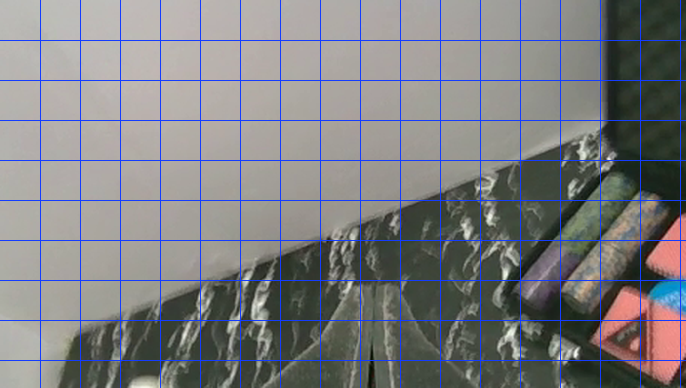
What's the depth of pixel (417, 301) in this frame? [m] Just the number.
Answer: 0.770
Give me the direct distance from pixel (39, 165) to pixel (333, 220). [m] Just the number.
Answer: 0.389
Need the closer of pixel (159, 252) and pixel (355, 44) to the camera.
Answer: pixel (355, 44)
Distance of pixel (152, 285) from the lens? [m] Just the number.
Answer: 1.020
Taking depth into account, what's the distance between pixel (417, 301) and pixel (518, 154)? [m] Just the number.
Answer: 0.240
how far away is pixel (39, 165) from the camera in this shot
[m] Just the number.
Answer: 0.854
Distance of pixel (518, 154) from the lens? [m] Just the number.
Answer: 0.841
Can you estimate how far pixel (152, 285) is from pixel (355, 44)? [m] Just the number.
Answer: 0.522
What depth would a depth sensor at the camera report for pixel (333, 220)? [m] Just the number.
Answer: 0.923
